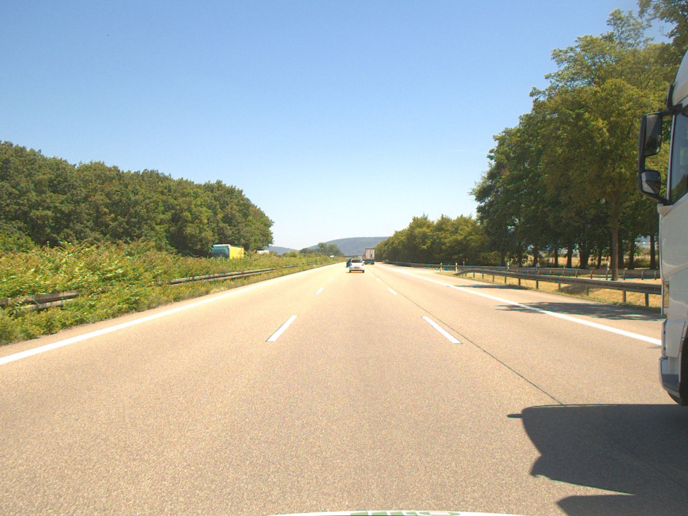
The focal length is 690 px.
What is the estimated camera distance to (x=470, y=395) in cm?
778

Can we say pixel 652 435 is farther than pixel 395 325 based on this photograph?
No

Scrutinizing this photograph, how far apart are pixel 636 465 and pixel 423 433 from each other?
1755mm

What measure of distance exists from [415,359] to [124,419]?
5114 mm

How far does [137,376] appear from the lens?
919cm

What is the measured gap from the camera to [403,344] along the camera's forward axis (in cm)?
1251

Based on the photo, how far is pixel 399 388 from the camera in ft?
26.9

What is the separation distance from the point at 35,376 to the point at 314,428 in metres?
4.63

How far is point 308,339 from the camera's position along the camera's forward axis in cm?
1328

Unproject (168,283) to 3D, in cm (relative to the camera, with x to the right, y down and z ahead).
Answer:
(-625, 85, 2501)

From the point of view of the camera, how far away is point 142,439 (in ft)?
19.6

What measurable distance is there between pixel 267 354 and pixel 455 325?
632cm

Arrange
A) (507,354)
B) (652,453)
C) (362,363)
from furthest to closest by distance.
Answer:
(507,354), (362,363), (652,453)

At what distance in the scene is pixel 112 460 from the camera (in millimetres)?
5333

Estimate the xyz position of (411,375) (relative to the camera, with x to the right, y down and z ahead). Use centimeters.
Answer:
(89, 148, 918)

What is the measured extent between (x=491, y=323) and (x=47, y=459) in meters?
12.7

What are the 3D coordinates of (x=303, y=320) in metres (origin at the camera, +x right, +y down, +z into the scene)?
(-1.00, 1.49, 17.34)

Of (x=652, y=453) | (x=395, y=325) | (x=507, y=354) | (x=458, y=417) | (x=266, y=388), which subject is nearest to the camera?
(x=652, y=453)

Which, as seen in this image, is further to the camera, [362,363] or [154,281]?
[154,281]

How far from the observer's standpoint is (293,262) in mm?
78389

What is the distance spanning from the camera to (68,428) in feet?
20.8

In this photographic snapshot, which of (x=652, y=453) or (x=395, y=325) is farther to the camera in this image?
(x=395, y=325)

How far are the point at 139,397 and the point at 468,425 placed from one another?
3.65 metres
